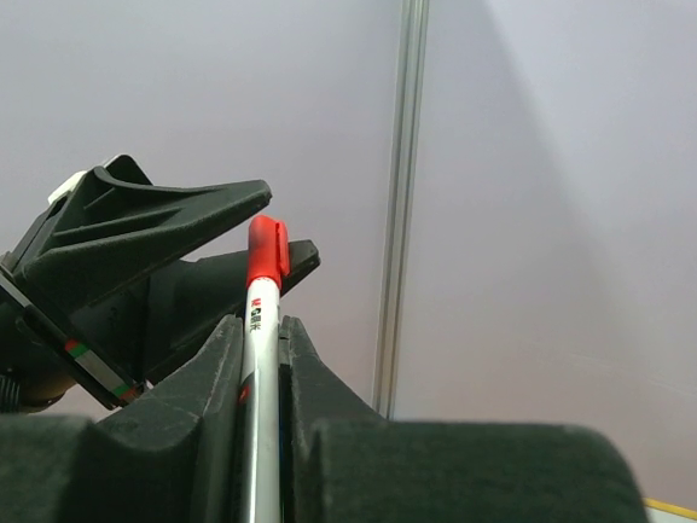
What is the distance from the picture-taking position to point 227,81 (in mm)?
701

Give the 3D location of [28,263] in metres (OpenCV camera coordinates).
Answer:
(-0.105, 0.001, 0.158)

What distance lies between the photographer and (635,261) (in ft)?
2.23

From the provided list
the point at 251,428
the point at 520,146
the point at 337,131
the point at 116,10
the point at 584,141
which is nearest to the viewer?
the point at 251,428

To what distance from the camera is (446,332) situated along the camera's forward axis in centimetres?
90.0

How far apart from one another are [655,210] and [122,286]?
26.03 inches

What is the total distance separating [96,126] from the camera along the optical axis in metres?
0.61

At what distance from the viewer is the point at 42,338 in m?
0.17

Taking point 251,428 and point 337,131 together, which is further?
point 337,131

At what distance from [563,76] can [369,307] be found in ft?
1.54

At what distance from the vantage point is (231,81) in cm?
70.4

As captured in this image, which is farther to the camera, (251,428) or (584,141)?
(584,141)

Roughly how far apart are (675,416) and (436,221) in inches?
16.36

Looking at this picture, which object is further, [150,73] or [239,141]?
[239,141]

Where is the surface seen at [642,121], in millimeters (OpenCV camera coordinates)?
(343, -165, 656)

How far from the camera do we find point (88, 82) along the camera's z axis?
1.967ft

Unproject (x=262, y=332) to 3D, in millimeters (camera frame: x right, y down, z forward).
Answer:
(-22, 18, 127)

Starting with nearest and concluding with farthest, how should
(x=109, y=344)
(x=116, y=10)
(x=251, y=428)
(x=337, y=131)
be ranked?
1. (x=251, y=428)
2. (x=109, y=344)
3. (x=116, y=10)
4. (x=337, y=131)

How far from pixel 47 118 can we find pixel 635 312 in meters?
0.76

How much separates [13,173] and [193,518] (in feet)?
2.15

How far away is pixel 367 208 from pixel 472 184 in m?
0.17

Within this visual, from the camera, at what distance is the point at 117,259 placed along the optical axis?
0.16 metres

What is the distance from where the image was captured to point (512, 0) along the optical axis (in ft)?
2.47
